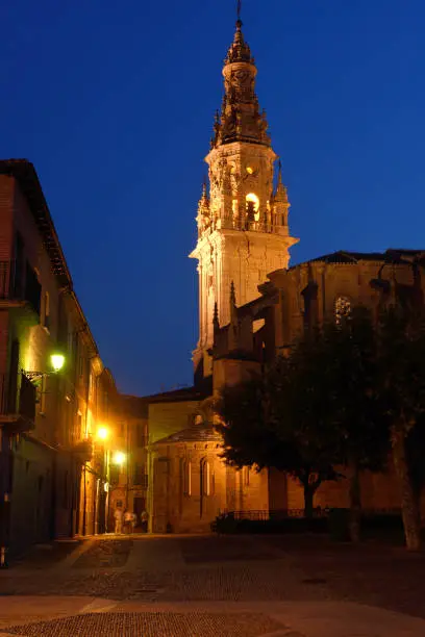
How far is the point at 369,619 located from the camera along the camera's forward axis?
10.9m

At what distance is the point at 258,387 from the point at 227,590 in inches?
1105

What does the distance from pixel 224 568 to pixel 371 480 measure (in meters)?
36.6

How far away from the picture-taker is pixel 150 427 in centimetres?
7144

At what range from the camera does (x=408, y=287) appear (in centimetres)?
6091

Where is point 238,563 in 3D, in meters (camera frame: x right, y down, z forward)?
(0.65, 6.27, 20.78)

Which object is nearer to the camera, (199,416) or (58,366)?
(58,366)

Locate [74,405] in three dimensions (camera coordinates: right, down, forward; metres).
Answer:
(-6.56, 4.13, 38.66)

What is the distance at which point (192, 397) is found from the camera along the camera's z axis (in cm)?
7050

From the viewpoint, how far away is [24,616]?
11555mm

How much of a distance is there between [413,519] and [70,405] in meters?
17.3

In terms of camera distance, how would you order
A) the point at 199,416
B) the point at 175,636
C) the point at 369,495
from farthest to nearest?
1. the point at 199,416
2. the point at 369,495
3. the point at 175,636

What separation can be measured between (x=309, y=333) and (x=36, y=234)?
10.5 m

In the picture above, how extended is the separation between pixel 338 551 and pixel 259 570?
667cm

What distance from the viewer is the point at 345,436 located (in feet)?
87.4

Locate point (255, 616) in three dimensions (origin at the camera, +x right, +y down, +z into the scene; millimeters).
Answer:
(602, 4156, 11328)

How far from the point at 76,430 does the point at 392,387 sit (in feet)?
63.1

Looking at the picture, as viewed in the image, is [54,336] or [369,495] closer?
[54,336]

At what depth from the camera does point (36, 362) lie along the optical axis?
2698cm

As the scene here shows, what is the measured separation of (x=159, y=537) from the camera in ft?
129

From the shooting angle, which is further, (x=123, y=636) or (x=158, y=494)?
(x=158, y=494)

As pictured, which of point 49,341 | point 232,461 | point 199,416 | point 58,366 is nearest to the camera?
point 58,366

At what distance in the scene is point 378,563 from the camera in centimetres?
1975
